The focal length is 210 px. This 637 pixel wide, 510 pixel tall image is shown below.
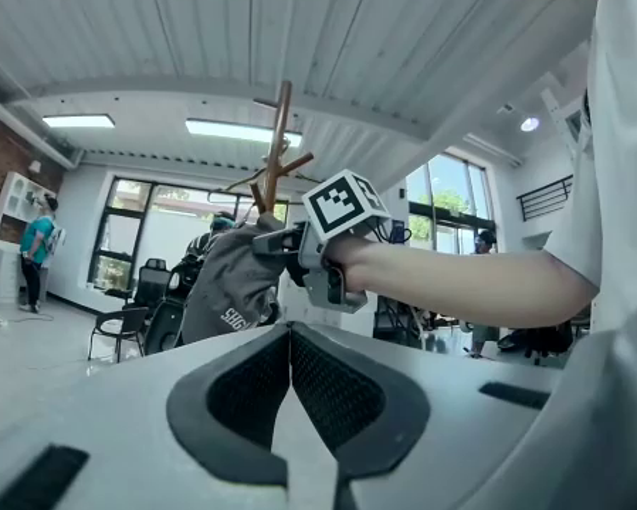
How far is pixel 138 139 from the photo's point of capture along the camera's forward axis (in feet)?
7.535

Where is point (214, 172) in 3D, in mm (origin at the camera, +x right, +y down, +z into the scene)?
(-1748, -1384, 3172)

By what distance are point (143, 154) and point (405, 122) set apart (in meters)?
4.093

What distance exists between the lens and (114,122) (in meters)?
1.424

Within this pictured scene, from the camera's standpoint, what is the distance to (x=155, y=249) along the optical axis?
3060 millimetres

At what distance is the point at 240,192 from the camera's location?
3.574 metres

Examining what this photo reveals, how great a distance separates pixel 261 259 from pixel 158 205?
157.75 inches

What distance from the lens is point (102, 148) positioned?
2.373 meters

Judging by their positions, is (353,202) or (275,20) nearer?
(353,202)

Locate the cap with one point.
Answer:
(224, 289)

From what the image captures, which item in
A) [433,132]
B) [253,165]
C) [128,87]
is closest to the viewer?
[128,87]

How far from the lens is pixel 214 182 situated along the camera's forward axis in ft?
10.685

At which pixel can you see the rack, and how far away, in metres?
(277, 151), 0.450 metres

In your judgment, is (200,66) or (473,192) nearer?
(200,66)

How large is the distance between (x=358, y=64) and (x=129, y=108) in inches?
108.02

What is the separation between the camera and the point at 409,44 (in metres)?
1.184

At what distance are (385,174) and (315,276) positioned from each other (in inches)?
124.86

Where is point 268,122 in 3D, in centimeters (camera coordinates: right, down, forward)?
(-55.1, -156.0, 217.7)

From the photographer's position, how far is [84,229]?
254.4cm
